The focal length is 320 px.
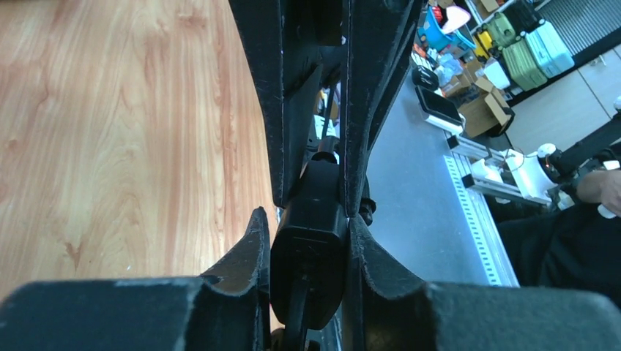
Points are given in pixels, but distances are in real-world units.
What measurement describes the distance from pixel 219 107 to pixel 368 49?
0.369 meters

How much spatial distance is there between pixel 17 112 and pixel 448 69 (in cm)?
349.0

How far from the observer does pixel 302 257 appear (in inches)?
4.09

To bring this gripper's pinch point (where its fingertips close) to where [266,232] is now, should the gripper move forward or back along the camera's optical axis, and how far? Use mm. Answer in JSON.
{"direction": "back", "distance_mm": 37}

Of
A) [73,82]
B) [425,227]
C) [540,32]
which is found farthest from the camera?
[540,32]

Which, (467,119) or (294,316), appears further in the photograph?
(467,119)

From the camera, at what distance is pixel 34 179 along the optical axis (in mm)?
273

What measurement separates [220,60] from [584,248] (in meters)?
0.993

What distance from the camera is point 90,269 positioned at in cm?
26.8

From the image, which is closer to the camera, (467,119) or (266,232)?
(266,232)

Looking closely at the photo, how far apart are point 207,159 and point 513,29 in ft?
13.851

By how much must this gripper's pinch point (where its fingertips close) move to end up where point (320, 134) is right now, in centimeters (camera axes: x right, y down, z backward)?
(0.8, -8.9, -37.4)

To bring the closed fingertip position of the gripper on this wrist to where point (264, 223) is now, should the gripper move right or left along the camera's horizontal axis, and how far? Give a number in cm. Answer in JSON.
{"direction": "left", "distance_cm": 1.8}

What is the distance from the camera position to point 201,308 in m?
0.041

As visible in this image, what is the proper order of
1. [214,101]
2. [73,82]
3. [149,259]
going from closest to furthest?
[149,259] → [73,82] → [214,101]

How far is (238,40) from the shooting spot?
0.506 meters

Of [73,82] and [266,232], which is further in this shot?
[73,82]

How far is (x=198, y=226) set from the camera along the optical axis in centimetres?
33.9

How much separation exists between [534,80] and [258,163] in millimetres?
3950

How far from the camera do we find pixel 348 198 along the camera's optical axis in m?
0.116

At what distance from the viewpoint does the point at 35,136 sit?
288mm

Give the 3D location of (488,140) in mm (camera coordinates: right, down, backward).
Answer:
(1833, -404, -3357)

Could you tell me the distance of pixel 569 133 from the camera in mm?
3228

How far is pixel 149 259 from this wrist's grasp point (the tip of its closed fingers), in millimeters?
224

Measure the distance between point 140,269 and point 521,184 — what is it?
952 mm

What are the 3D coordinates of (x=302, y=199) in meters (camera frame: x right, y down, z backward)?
(-0.005, 0.007, -0.113)

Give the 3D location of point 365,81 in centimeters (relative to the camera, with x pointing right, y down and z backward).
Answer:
(1.5, -2.9, -9.5)
